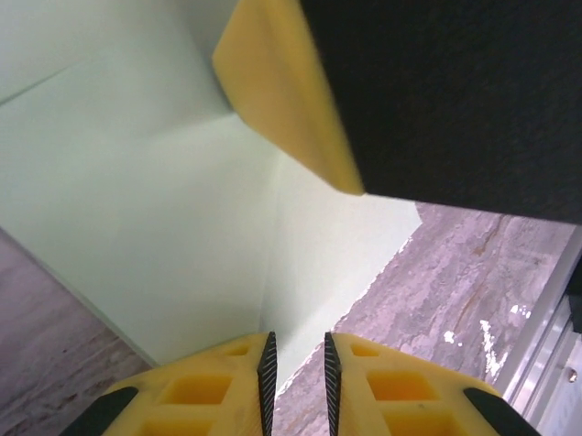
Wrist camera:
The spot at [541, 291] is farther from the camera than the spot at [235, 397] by 15.8cm.
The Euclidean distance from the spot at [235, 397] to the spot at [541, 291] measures 22.9cm.
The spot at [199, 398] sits 7.0cm from the camera.
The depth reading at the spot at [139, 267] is 7.6cm.
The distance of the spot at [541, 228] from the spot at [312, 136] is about 20.7cm.
